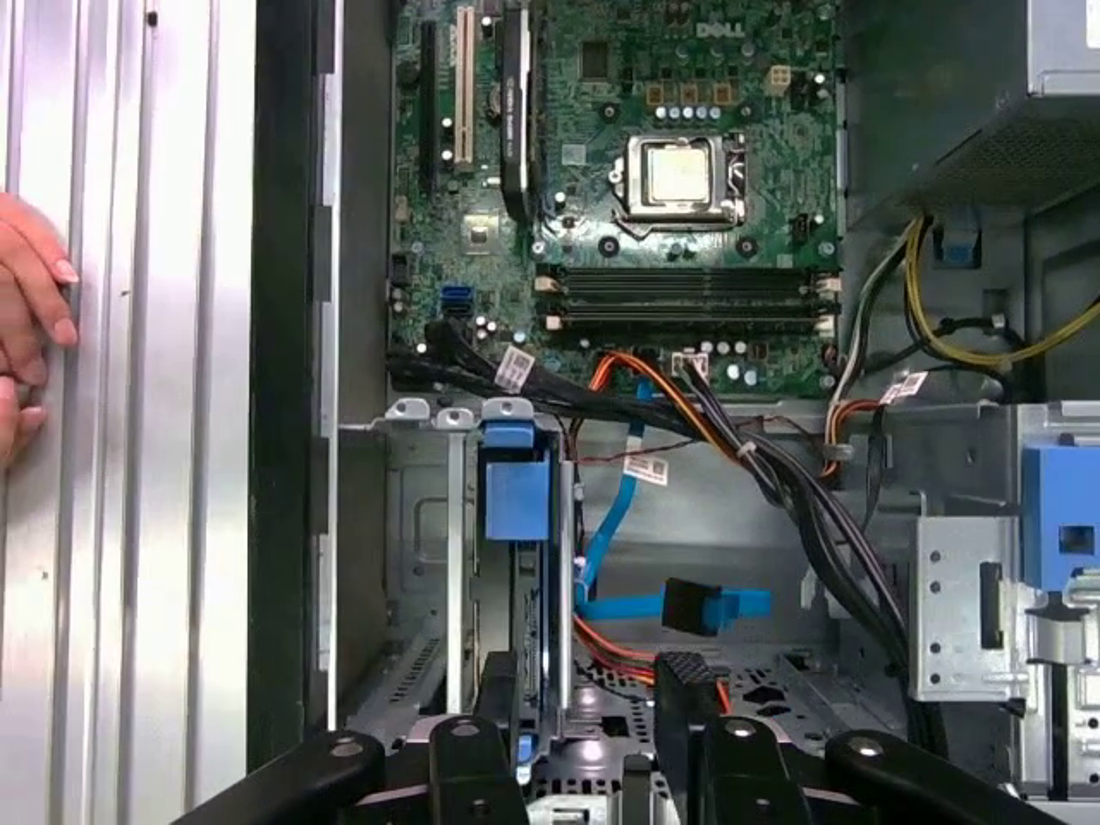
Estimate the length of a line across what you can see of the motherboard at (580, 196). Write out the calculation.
Actual size ≈ 24.4 cm
Endpoints: (395, 195), (838, 199)
Size in pixels = √((838 - 395)² + (199 - 195)²) = 443 px
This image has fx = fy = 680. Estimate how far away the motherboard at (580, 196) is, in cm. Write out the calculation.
Depth = focal length × actual size / size in pixels = 680 × 24.4 / 443 = 37.5 cm
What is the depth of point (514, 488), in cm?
23.3
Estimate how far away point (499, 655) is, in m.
0.15
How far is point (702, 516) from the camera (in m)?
0.39
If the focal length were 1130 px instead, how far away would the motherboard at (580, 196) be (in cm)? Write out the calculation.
Depth = focal length × actual size / size in pixels = 1130 × 24.4 / 443 = 62.2 cm
